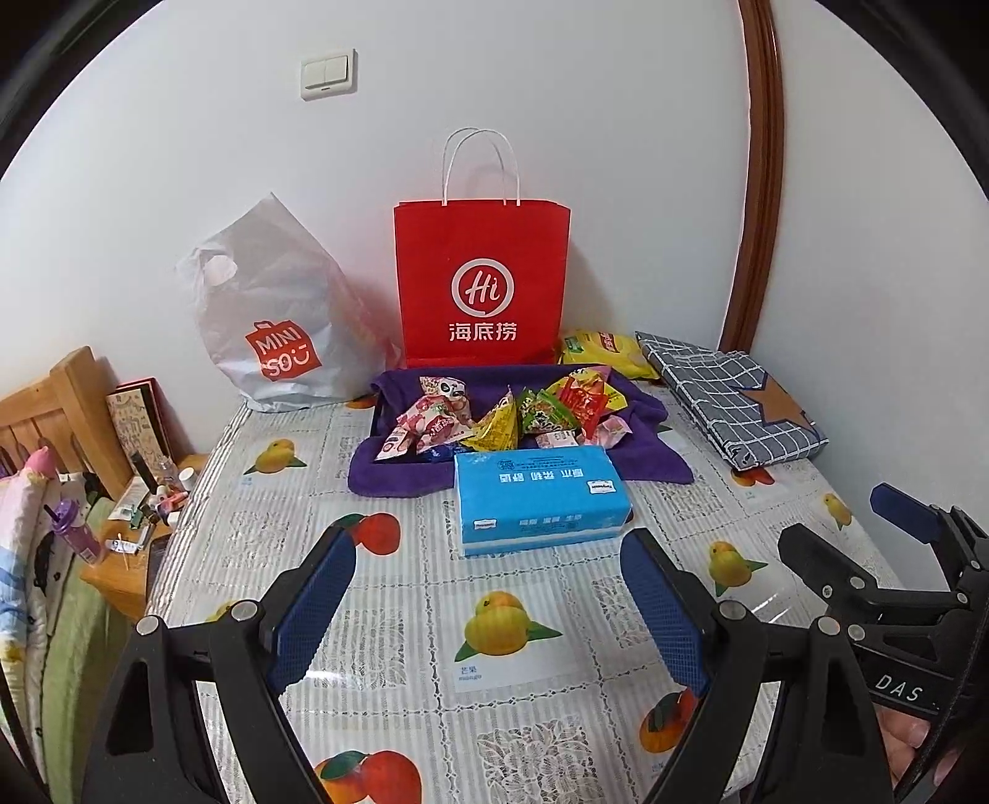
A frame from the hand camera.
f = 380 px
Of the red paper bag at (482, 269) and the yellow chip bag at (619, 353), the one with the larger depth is the yellow chip bag.
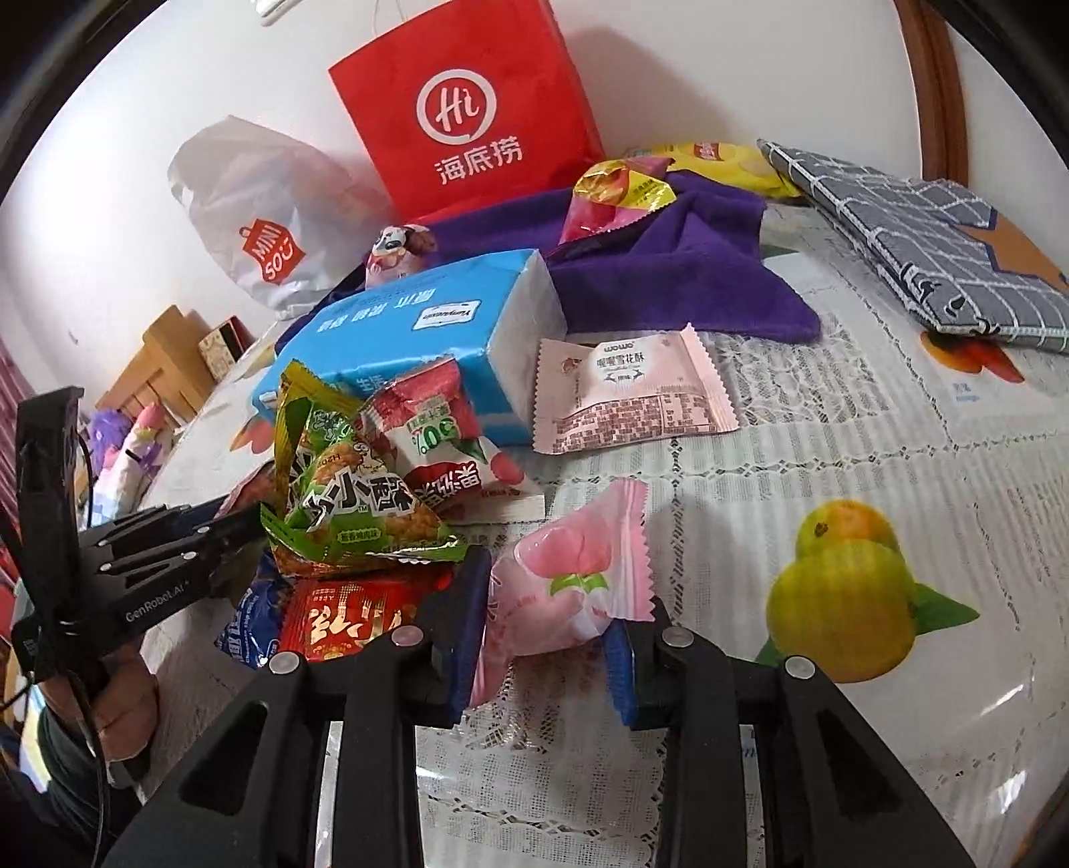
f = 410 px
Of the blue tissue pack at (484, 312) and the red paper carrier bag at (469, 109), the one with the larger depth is the red paper carrier bag.
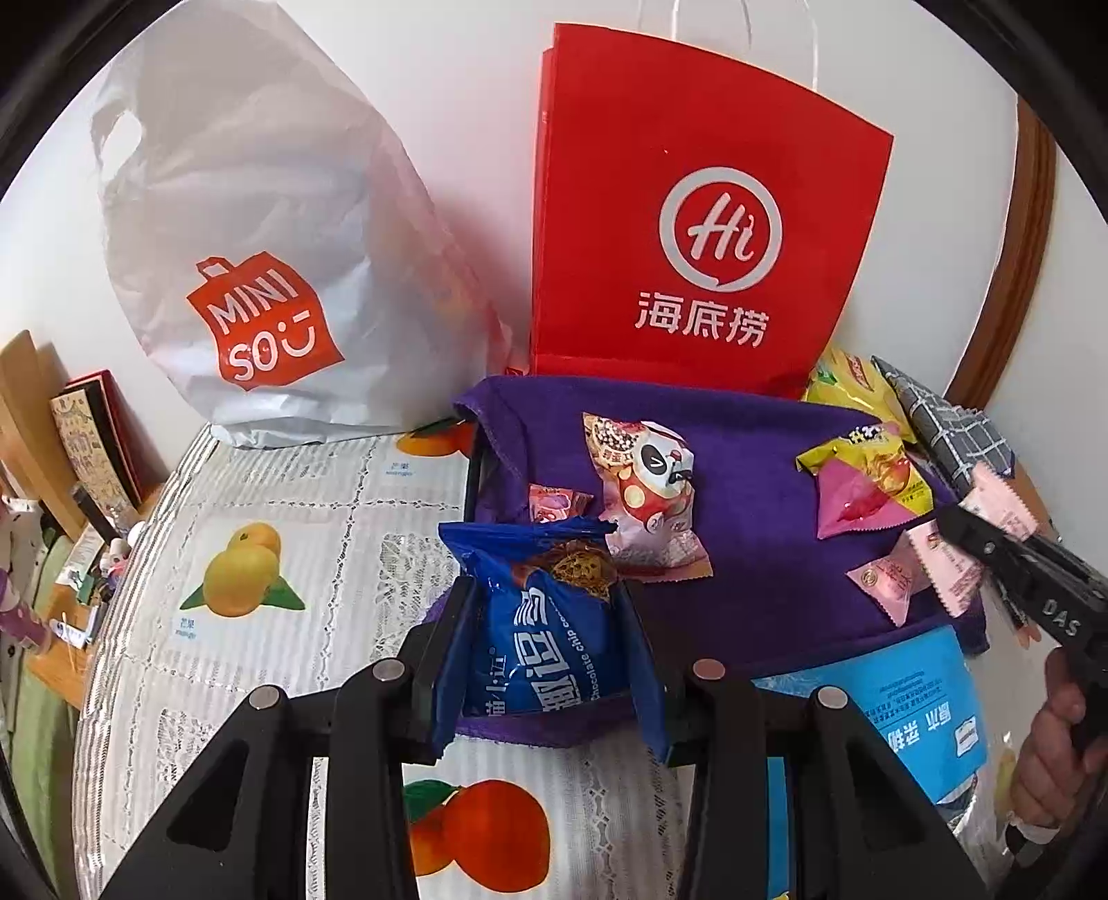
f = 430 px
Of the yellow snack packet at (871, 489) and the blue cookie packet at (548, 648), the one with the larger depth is the yellow snack packet.
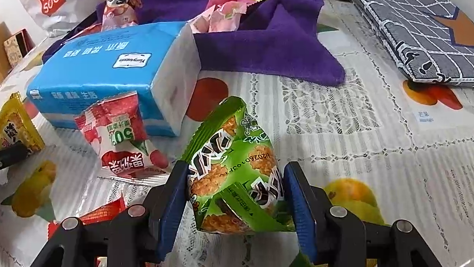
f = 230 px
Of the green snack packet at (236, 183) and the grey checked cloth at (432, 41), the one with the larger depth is the grey checked cloth.
